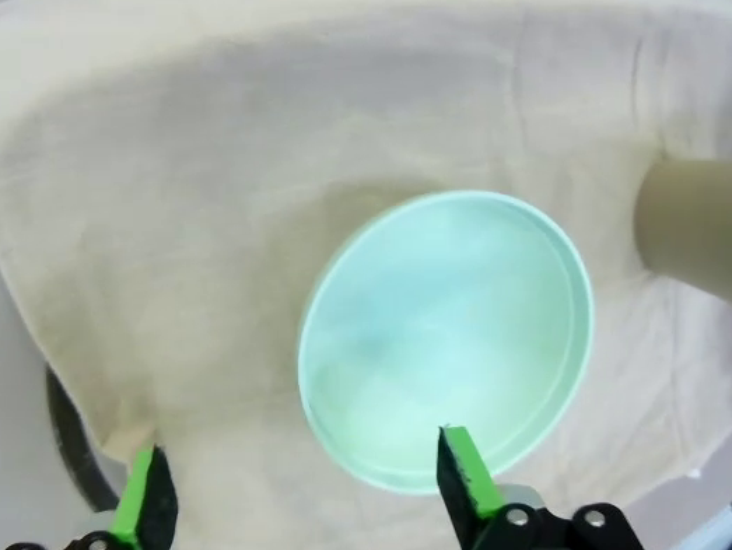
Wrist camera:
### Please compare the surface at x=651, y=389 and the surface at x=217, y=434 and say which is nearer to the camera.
Going with the surface at x=217, y=434.

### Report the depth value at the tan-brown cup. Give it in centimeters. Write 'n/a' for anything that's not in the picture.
The depth is 18.6 centimetres.

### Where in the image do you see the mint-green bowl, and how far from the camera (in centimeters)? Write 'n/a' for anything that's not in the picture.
x=448, y=343, 21.8 centimetres

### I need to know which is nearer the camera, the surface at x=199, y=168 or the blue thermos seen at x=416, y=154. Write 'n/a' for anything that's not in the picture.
n/a

